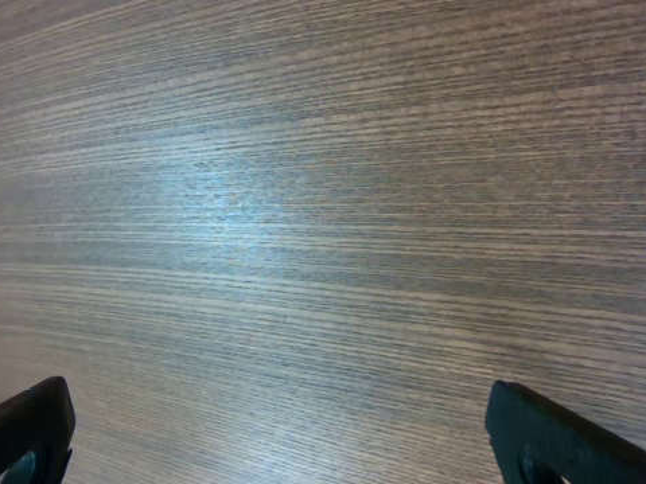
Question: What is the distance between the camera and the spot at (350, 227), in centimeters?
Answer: 17.5 centimeters

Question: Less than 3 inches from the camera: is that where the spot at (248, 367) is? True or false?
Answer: false

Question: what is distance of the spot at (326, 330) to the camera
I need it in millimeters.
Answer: 183 millimeters

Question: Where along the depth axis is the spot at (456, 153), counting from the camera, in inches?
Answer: 6.2 inches

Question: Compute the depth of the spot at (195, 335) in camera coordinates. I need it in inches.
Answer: 8.3 inches

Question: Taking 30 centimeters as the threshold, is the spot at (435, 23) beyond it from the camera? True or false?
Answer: false

